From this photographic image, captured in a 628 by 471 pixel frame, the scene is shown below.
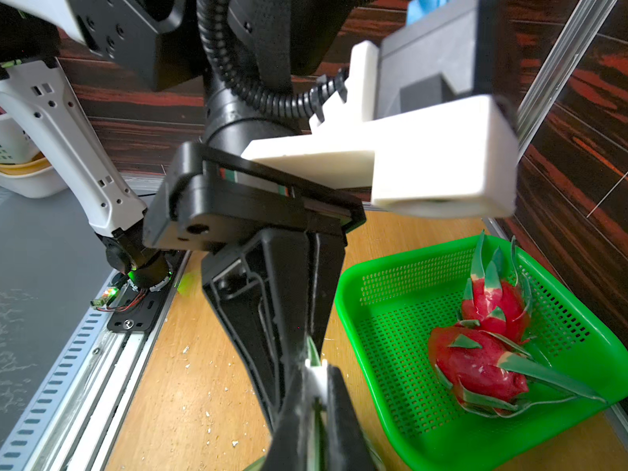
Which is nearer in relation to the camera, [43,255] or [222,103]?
[222,103]

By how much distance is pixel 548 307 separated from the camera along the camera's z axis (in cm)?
44.9

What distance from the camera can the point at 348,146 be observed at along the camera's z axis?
79 millimetres

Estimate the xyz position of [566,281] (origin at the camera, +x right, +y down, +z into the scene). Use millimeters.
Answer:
(488, 83, 519)

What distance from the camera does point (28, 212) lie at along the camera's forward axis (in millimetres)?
593

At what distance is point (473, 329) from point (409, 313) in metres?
0.106

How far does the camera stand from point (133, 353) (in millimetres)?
415

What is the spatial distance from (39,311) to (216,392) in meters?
0.348

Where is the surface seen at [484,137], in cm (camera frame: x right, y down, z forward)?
(3.7, -2.0, 5.8)

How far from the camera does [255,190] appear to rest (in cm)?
9.5

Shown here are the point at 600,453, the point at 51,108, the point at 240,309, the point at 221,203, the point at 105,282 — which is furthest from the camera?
the point at 105,282

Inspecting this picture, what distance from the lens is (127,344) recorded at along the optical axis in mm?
424

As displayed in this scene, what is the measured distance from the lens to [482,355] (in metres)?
0.350

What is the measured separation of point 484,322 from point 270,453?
44.9cm

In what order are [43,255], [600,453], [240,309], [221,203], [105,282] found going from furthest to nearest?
[43,255], [105,282], [600,453], [240,309], [221,203]

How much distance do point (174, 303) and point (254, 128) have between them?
456mm

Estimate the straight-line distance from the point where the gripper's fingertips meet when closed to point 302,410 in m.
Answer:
0.022

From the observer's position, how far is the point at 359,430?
6.8 centimetres

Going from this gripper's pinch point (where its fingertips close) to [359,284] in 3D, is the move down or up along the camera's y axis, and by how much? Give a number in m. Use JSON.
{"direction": "down", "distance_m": 0.028}

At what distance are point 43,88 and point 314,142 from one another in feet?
1.181

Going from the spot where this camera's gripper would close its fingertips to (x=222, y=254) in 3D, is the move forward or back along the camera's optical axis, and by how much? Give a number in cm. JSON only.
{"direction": "forward", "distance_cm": 2.5}

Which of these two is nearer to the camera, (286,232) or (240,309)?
(286,232)

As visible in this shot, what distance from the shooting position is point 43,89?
272 millimetres

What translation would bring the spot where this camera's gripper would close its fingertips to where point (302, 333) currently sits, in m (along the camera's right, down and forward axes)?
(-0.003, -0.015, 0.006)

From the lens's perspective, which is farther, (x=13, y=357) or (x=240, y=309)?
(x=13, y=357)

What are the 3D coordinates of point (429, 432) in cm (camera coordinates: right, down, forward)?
(16.1, 25.7, 37.5)

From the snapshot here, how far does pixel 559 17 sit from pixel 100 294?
37.67 inches
